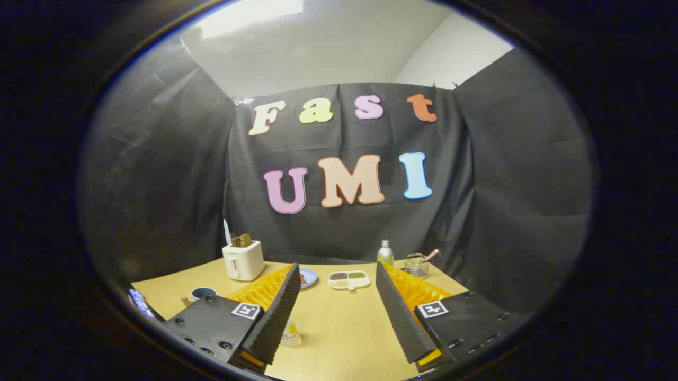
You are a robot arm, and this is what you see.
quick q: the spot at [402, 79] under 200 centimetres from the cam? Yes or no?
Yes.
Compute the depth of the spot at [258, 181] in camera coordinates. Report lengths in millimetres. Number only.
1099
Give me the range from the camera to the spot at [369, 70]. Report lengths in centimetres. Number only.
115.1
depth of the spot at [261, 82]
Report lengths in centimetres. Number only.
113.2
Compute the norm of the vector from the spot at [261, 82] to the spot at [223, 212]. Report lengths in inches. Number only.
53.6
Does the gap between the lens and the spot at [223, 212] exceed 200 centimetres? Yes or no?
No.
